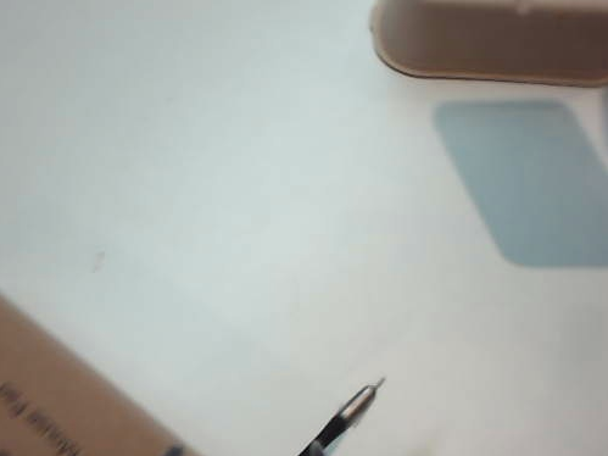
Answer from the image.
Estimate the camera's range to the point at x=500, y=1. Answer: About 14.5 in
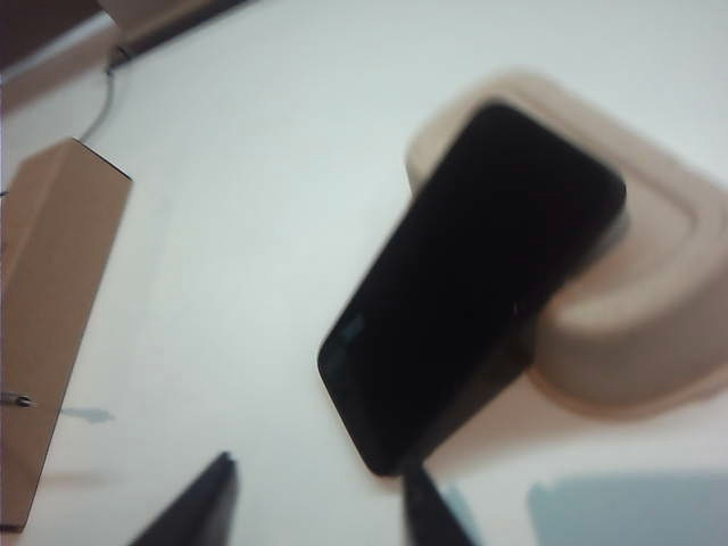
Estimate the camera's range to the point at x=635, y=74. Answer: About 11.9 in
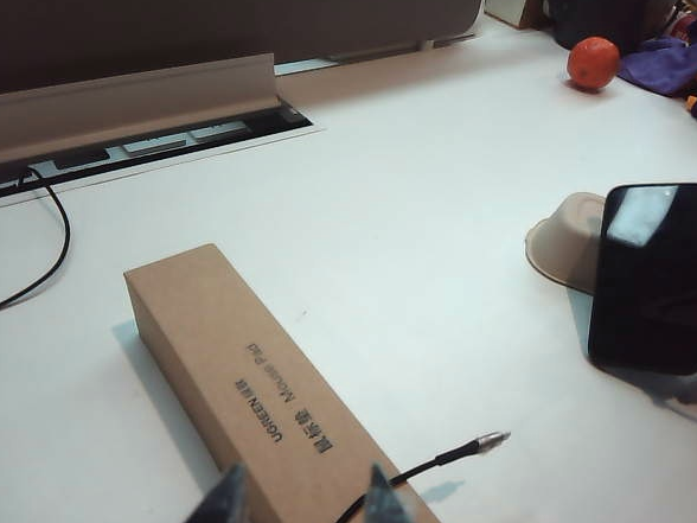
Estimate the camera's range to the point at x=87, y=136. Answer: About 24.9 in
